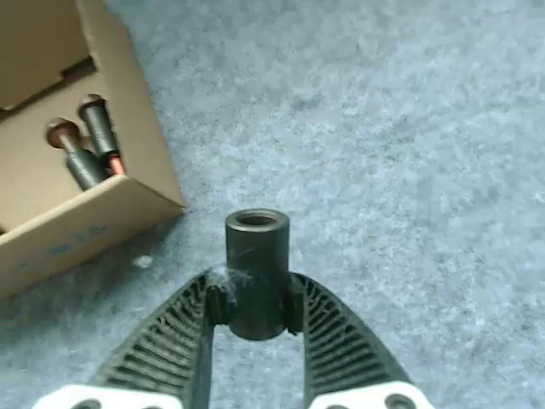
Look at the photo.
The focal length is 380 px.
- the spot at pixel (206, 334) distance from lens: 9.8 cm.
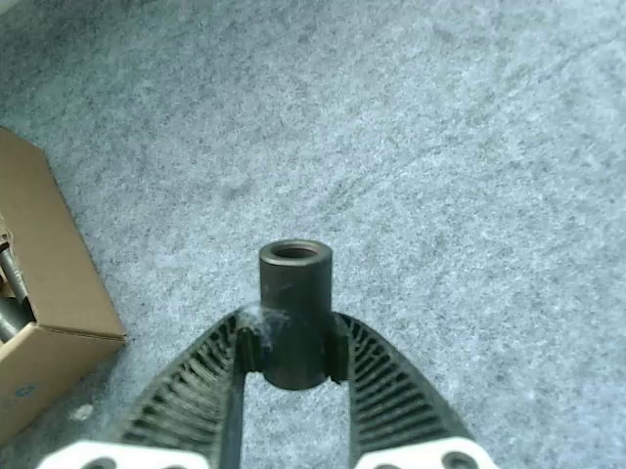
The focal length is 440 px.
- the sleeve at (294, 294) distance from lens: 10.0 cm.
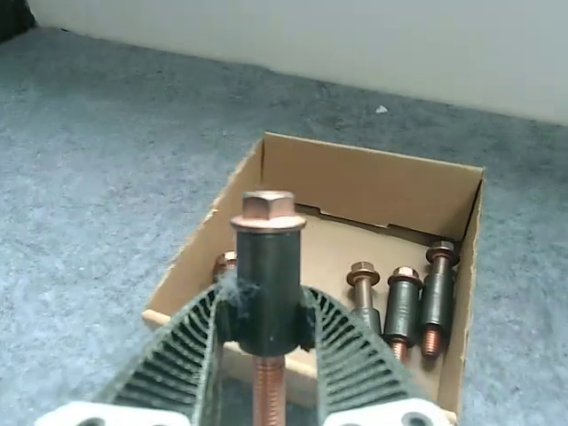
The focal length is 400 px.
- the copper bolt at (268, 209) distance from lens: 10.4 cm.
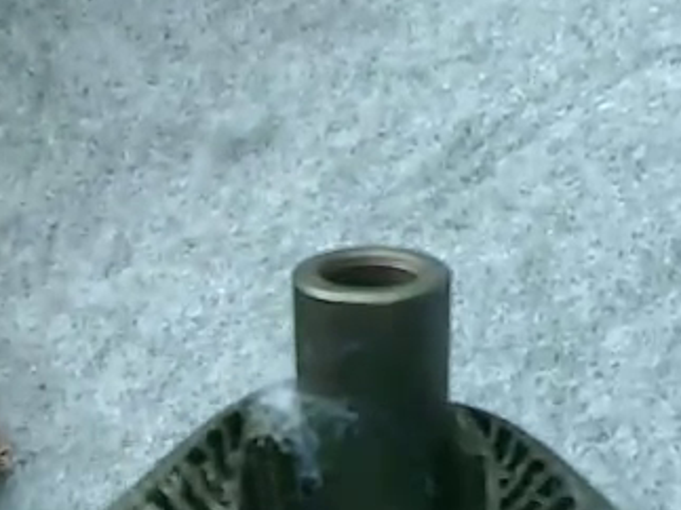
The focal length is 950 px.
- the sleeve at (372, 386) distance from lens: 10.1 cm.
